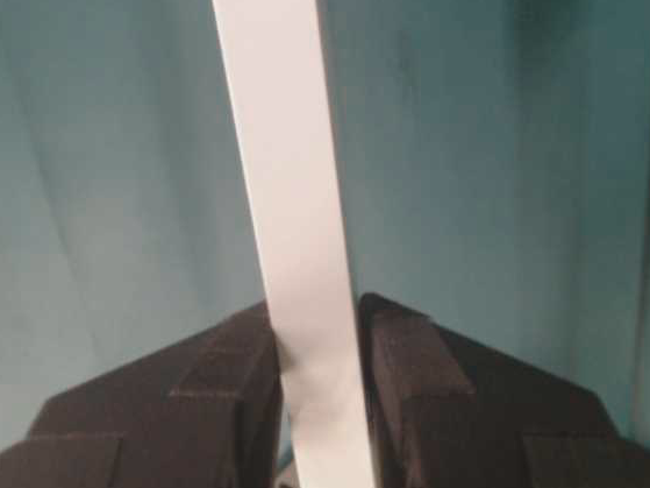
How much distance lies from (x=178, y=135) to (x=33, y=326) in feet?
0.52

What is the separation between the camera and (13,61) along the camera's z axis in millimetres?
403

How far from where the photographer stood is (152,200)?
43.2 centimetres

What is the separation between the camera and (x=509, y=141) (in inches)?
15.94

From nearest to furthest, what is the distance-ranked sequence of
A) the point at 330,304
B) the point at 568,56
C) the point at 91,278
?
1. the point at 330,304
2. the point at 568,56
3. the point at 91,278

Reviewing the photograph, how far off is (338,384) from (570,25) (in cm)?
29.3

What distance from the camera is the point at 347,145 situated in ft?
1.35

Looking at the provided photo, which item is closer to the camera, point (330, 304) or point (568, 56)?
point (330, 304)

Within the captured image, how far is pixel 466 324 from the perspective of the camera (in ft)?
1.48

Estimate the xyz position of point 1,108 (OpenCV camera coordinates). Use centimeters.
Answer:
(-17.7, -7.4, 41.4)

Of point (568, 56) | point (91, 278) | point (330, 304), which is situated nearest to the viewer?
point (330, 304)

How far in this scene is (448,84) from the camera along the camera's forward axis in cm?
39.8

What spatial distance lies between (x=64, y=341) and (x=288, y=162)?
388 millimetres

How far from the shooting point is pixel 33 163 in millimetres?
426

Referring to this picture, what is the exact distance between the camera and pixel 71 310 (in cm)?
46.3

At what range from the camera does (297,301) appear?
0.435 ft

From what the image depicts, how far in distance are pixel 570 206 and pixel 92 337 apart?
0.966 feet

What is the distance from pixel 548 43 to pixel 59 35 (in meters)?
0.25

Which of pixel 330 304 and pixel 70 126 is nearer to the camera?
pixel 330 304

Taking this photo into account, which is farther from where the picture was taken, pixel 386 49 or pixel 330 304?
pixel 386 49

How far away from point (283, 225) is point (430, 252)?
0.31 meters

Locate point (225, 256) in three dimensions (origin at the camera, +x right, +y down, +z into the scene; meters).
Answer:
(-0.059, 0.008, 0.444)

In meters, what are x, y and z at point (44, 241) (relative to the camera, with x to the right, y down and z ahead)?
(-0.165, -0.001, 0.445)
